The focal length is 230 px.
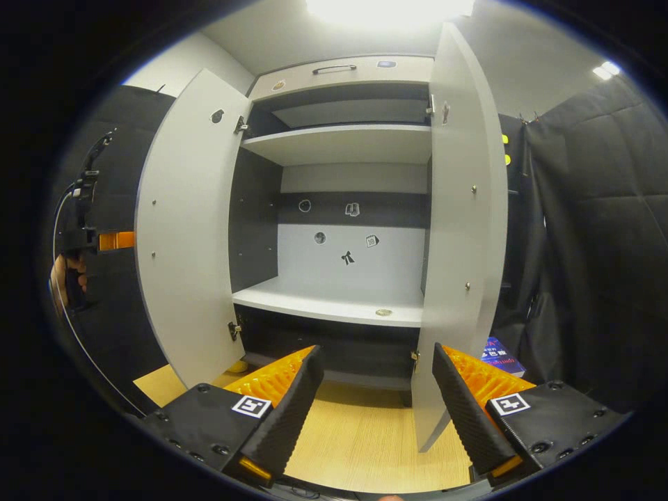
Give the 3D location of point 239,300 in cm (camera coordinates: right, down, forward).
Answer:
(-24.7, 14.0, 53.0)

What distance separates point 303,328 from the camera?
2.376 feet

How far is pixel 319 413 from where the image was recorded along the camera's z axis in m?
0.450

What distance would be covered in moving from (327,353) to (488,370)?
0.586 m

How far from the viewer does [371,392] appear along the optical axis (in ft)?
1.725

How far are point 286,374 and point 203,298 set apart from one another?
1.446 feet

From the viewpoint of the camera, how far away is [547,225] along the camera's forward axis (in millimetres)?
649

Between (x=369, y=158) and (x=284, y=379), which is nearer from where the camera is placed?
(x=284, y=379)

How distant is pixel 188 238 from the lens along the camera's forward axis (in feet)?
1.328

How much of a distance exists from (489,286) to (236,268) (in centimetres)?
57.8

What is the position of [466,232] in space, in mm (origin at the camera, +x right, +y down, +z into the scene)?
(129, -21, 193)

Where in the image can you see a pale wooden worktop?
(362, 444)

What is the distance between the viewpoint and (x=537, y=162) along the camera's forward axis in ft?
2.164

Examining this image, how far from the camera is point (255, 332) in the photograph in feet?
2.063

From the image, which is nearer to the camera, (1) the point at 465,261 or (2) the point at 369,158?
(1) the point at 465,261

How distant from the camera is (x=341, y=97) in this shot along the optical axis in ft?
1.556

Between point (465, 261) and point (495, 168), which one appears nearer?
point (495, 168)

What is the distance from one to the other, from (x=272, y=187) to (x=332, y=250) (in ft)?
1.005
